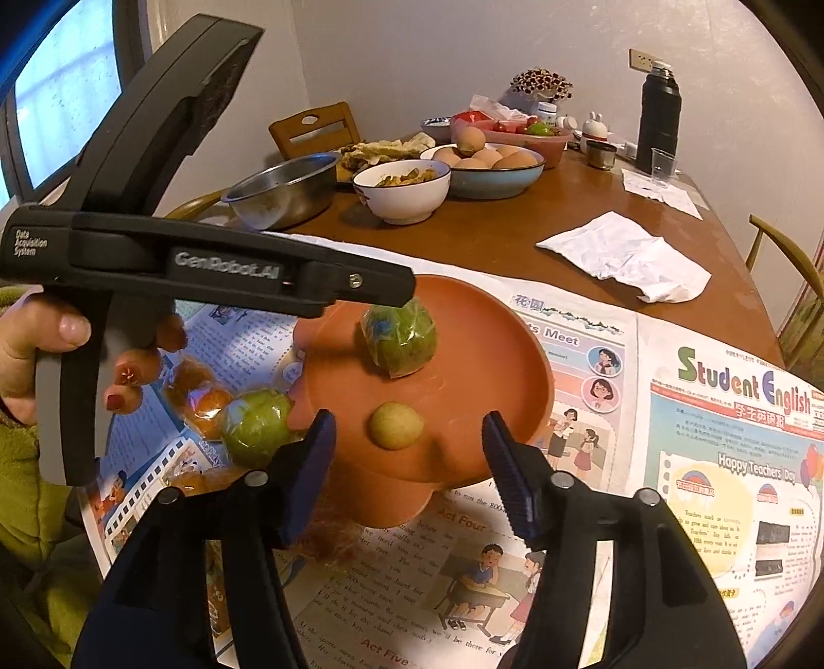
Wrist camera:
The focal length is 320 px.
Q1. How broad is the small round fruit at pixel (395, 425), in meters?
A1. 0.028m

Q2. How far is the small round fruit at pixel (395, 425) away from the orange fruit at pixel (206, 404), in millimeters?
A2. 115mm

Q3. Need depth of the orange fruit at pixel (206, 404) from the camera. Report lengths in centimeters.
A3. 15.9cm

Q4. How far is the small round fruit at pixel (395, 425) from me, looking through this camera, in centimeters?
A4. 15.0cm

